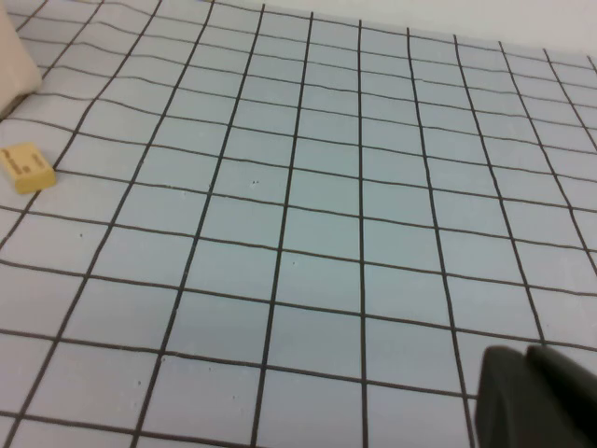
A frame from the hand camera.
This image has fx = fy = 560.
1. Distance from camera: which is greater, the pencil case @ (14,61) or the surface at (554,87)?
My answer is the surface at (554,87).
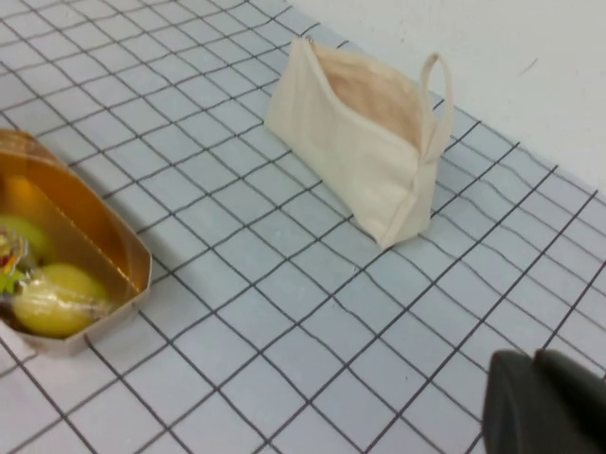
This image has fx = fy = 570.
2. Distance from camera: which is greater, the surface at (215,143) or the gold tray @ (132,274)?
My answer is the surface at (215,143).
